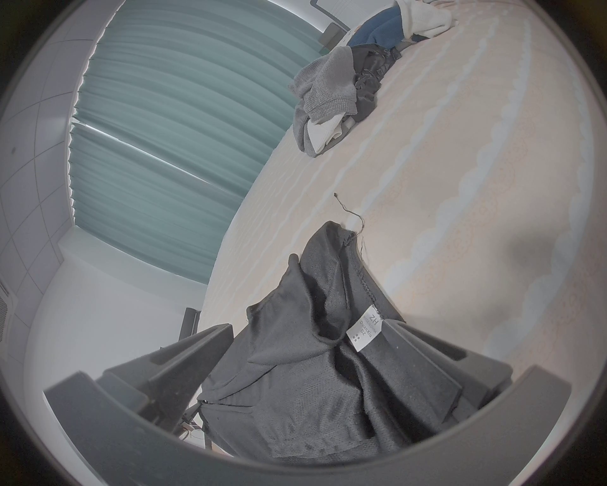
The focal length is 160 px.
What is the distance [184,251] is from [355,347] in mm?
2457

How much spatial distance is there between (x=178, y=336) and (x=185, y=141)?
7.675 feet

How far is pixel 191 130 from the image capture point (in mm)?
1100

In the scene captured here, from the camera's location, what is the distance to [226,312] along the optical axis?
17.94 inches

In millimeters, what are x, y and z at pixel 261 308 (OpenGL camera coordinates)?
(-64, -99, -238)

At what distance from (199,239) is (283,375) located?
2144 mm

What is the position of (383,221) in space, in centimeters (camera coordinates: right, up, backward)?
(7.3, 2.0, -13.8)

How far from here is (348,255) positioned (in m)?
0.153

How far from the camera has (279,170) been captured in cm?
59.9

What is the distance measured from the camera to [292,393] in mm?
123

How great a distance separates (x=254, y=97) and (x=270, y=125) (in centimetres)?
27.4

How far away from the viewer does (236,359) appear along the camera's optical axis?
251 millimetres

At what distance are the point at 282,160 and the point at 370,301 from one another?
668 millimetres

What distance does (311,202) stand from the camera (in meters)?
0.263

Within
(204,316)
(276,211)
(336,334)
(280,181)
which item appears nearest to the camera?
(336,334)

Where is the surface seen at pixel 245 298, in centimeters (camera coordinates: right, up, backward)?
(-13.1, -12.4, -35.2)

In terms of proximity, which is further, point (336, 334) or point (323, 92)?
point (323, 92)

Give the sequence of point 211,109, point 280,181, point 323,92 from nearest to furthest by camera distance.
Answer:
point 323,92, point 280,181, point 211,109

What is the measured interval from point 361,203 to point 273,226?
9.47 inches

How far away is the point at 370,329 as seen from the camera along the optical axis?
0.106 m

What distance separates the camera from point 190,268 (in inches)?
84.53

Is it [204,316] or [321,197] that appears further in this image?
[204,316]
